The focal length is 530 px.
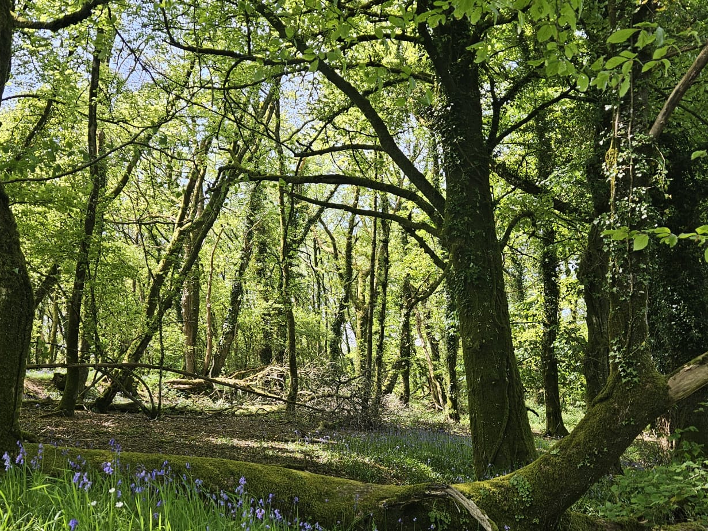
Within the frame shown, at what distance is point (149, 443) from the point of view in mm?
7389

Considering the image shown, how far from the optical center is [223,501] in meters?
3.50

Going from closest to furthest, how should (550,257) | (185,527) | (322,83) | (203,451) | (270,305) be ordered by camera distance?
1. (185,527)
2. (203,451)
3. (322,83)
4. (550,257)
5. (270,305)

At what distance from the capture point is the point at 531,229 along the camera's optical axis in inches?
469

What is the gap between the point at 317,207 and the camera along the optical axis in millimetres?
23330

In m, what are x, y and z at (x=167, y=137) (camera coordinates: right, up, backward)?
(-2.42, 1.66, -6.99)

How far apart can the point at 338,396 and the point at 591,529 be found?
28.8 ft

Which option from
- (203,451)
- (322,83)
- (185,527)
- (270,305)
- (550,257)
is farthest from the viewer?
(270,305)

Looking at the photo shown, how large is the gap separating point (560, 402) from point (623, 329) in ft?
38.9

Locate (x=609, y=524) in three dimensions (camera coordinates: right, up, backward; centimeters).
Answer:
(223, -226, -462)

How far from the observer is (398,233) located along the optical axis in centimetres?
2384

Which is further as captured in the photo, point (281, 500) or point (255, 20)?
point (255, 20)

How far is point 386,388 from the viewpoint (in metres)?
21.2

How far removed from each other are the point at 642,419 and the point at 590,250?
3.12m

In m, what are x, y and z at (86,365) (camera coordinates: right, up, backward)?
(-3.10, -1.16, -6.25)

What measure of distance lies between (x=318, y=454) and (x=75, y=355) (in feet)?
14.7

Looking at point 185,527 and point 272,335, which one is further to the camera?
point 272,335

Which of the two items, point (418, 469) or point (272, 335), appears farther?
point (272, 335)

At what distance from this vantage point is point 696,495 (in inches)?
181

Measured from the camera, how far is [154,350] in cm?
1792

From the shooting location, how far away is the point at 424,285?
2066cm

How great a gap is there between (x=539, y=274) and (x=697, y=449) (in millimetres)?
9332

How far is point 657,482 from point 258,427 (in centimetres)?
885
